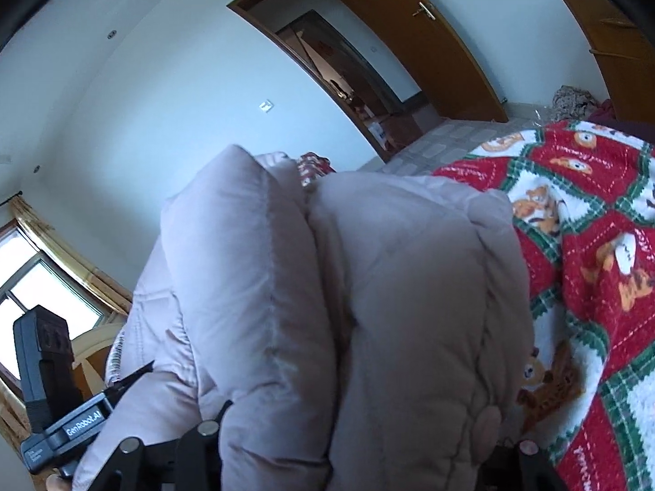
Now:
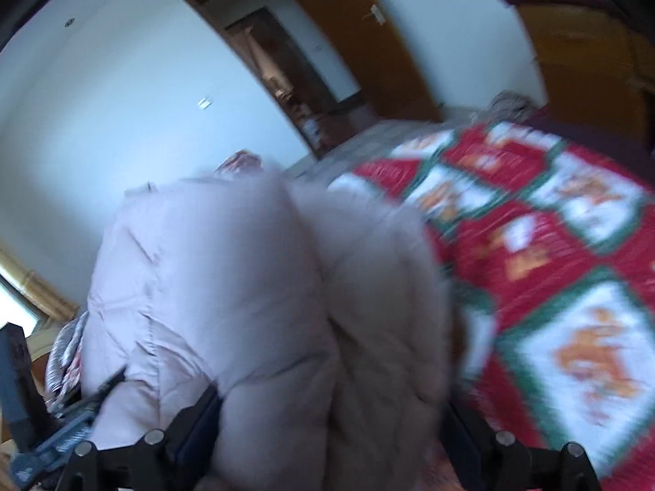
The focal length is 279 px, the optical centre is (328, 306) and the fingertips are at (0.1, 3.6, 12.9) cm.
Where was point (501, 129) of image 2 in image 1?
[585, 128]
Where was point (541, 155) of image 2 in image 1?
[634, 158]
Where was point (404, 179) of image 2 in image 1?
[493, 182]
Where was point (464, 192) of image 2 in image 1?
[560, 201]
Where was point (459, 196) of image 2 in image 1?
[556, 205]
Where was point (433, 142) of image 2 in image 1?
[517, 141]
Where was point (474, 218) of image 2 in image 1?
[574, 232]
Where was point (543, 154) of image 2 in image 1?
[636, 156]
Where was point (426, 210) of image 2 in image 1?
[522, 218]
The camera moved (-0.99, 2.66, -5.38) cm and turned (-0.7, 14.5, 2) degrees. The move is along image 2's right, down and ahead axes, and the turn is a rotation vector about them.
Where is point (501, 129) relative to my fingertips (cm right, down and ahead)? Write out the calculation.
Same point in image 1: (585, 128)
Lens distortion: too large to triangulate
Depth by eye ≈ 18.5 cm
Right of the camera ≈ 16.3 cm
Down from the camera ≈ -16.6 cm
From the fingertips = (right, down, depth) − fingertips = (16.3, -16.6, 18.5) − (0.1, 3.6, 12.9) = (16.2, -20.2, 5.6) cm
If I closed now, would that point be between the fingertips? no
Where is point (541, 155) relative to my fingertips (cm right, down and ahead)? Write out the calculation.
Same point in image 1: (634, 158)
Lens distortion: too large to triangulate
Depth by eye ≈ 14.6 cm
Right of the camera ≈ 16.7 cm
Down from the camera ≈ -11.8 cm
From the fingertips = (right, down, depth) − fingertips = (16.7, -11.8, 14.6) − (0.1, 3.6, 12.9) = (16.6, -15.4, 1.7) cm
If I closed now, would that point be between the fingertips? no
